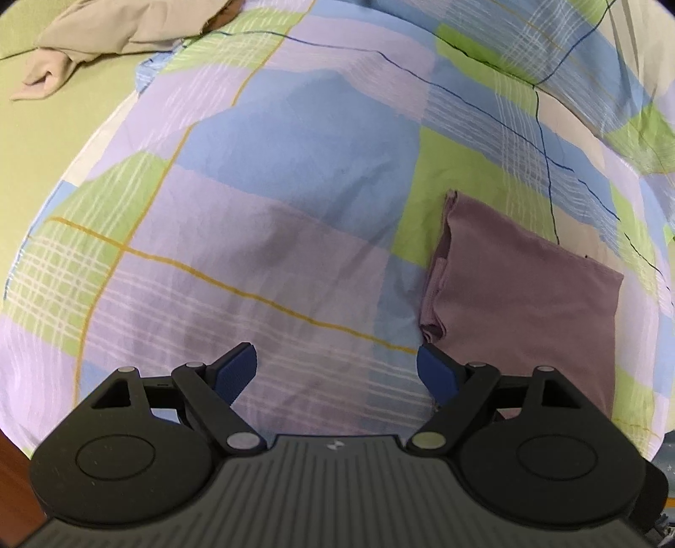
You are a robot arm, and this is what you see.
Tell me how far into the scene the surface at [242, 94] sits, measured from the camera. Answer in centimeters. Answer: 22.4cm
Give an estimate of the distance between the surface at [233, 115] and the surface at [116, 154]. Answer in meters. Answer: 0.119m
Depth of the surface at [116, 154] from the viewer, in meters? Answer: 0.216m
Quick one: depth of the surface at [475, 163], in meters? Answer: 0.266m
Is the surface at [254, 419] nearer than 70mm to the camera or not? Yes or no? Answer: no
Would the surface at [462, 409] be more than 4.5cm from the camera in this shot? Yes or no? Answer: yes
